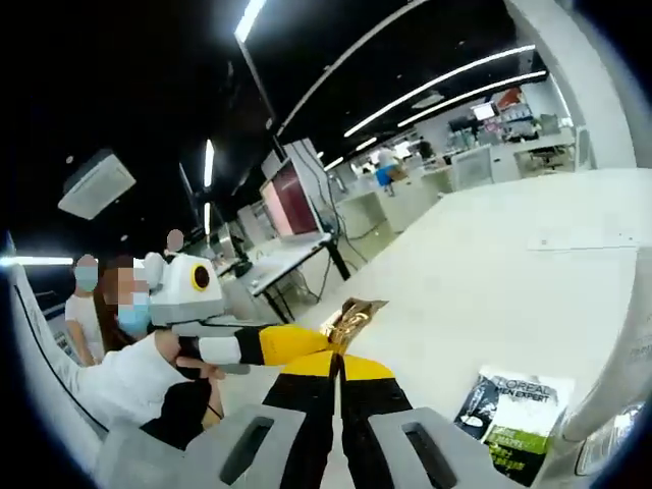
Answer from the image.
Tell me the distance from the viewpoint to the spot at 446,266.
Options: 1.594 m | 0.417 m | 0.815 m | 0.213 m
0.417 m
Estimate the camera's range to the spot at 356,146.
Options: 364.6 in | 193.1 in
193.1 in
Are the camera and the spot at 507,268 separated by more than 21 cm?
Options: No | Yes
Yes
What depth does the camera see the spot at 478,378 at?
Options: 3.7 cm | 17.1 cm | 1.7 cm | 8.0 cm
17.1 cm
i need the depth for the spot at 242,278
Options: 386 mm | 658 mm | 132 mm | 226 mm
658 mm
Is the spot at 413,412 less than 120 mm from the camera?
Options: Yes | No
Yes
